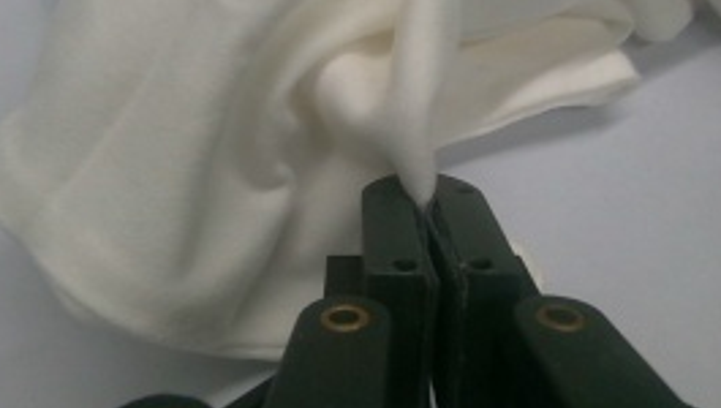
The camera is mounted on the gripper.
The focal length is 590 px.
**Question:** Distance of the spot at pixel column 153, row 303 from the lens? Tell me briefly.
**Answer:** 88 mm from the camera.

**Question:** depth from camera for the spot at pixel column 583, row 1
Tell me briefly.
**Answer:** Somewhere near 142 mm.

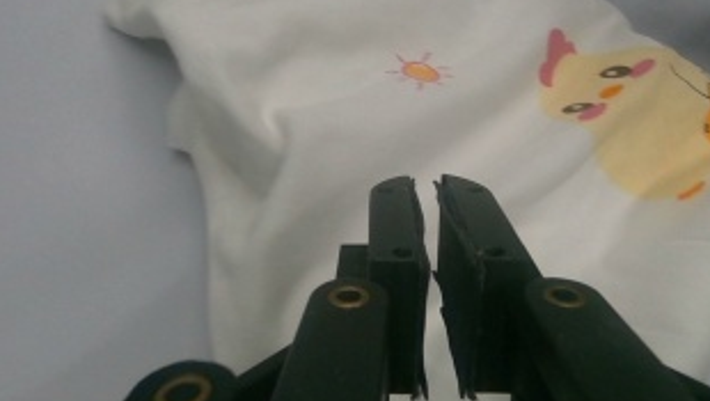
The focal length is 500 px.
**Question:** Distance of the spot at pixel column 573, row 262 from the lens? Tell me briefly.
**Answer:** 174 mm from the camera.

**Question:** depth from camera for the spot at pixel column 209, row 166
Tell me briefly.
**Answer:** Somewhere near 177 mm.

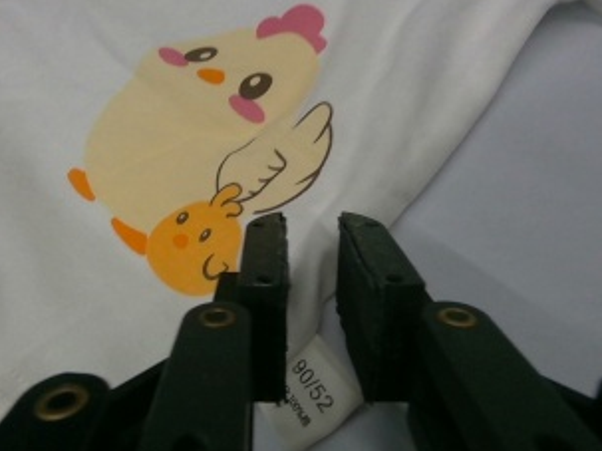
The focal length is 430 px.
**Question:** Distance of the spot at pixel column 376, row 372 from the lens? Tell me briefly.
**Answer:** 75 mm from the camera.

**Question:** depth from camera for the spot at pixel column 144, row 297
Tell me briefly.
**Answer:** Somewhere near 119 mm.

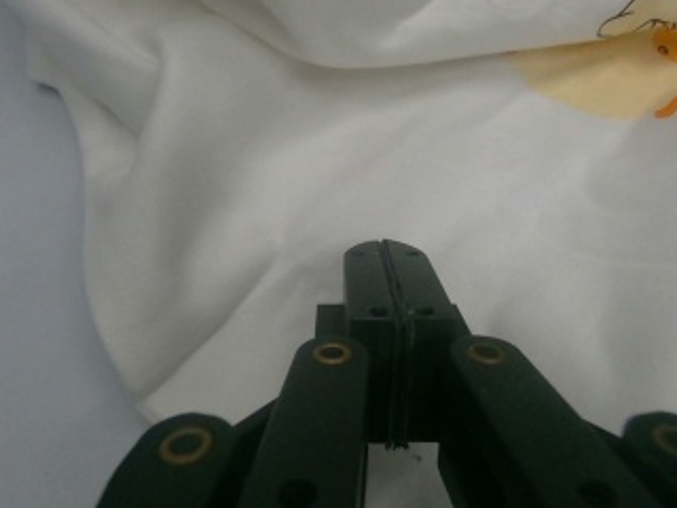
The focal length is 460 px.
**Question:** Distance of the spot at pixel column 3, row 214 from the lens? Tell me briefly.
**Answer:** 115 mm from the camera.

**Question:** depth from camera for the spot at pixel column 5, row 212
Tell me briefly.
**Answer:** Somewhere near 115 mm.

